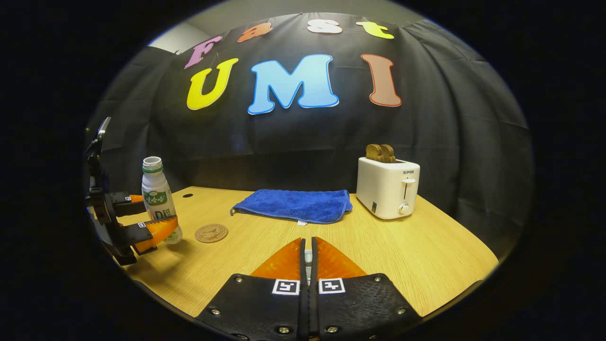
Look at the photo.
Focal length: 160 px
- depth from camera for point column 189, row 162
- It's about 62.3 cm away.
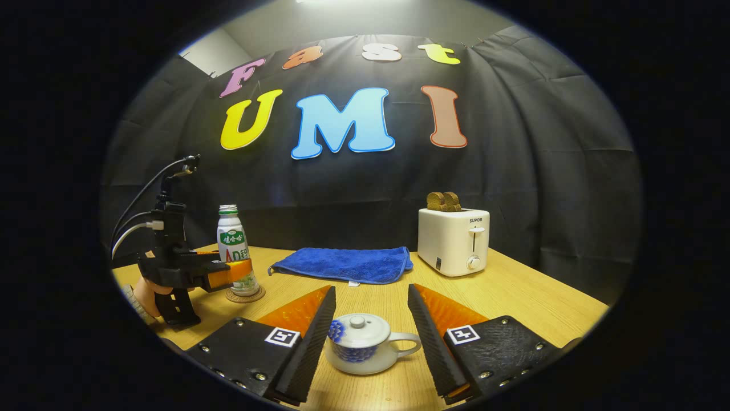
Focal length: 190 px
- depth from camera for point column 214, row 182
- It's about 57.8 cm away.
